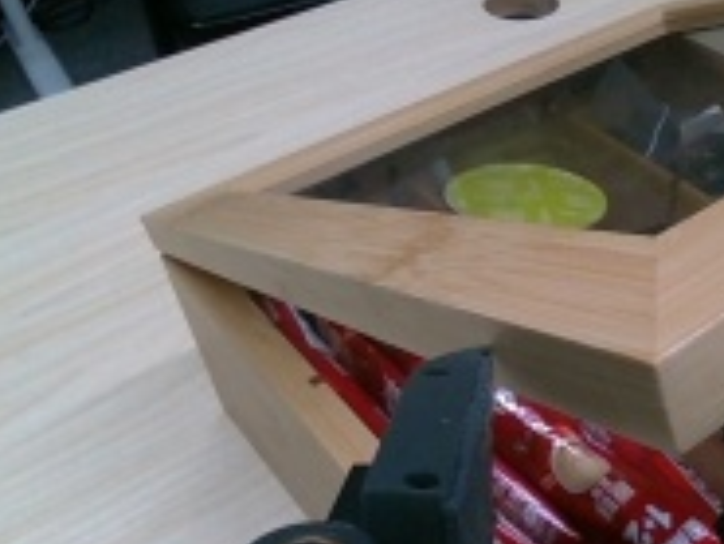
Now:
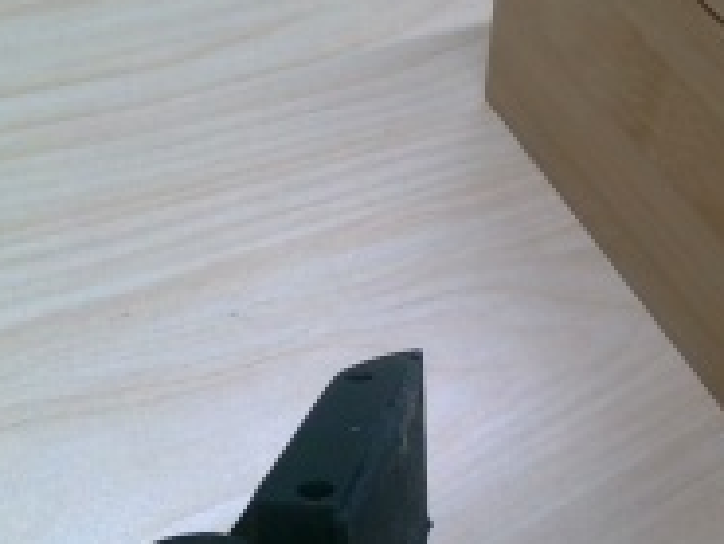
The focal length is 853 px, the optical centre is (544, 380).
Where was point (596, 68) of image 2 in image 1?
[254, 404]
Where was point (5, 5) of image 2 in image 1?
out of view
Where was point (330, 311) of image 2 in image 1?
out of view
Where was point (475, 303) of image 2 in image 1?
out of view
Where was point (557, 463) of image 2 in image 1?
out of view
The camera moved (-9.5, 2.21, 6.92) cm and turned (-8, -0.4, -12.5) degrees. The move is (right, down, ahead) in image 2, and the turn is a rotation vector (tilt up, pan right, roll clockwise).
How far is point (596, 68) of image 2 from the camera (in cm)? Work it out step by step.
Match in image 1: (254, 404)
Lens distortion: small
Without the rotation = (254, 404) rotated by (8, 0.4, 12.5) degrees = (272, 222)
Parallax in x = 272 - 596 = -324 px
Pixels from centre = 272 - 544 = -272 px
Depth = (focal length * move right - pixels from centre * move ahead) / parallax = (853 * (-9.5) - (-272) * 6.92) / (-324) = (-8103.5 - (-1882.24)) / (-324) = -6221.26 / (-324) = 19.2 cm
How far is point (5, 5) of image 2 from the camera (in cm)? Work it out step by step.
Match in image 1: out of view, so can't triangulate
Depth by eye: about 24.3 cm
